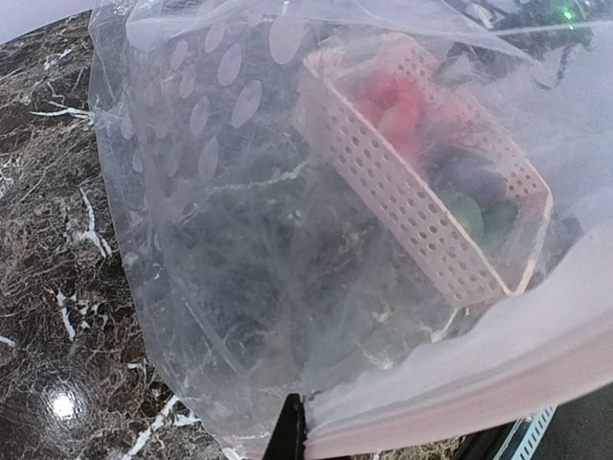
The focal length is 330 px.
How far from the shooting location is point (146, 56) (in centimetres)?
28.0

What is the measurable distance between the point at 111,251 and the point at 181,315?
7.8cm

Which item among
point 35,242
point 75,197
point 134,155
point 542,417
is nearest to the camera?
point 35,242

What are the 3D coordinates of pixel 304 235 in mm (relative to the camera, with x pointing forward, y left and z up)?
(235, -4, -3)

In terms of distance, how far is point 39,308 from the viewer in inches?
7.76

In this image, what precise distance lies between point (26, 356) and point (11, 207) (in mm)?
131

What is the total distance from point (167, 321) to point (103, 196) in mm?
121

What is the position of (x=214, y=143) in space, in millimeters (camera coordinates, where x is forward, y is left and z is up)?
(259, 69, 73)

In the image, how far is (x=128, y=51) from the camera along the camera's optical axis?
0.285 meters

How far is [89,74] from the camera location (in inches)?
11.31

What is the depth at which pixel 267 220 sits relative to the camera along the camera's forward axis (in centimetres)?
24.3

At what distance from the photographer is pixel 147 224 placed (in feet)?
0.818

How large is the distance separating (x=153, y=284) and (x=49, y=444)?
6.27 inches

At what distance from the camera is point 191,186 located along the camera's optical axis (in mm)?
256

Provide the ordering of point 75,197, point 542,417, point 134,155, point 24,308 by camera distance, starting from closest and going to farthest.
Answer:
1. point 24,308
2. point 75,197
3. point 134,155
4. point 542,417

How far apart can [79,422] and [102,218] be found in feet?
0.539

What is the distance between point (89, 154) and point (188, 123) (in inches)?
3.95

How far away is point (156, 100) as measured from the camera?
0.902 ft

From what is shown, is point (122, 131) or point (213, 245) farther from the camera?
point (122, 131)

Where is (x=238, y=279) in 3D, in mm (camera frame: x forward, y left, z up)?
(238, 44, -35)

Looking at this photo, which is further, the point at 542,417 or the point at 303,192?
the point at 542,417

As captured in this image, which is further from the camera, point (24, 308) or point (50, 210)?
point (50, 210)

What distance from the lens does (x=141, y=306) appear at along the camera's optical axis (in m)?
0.227
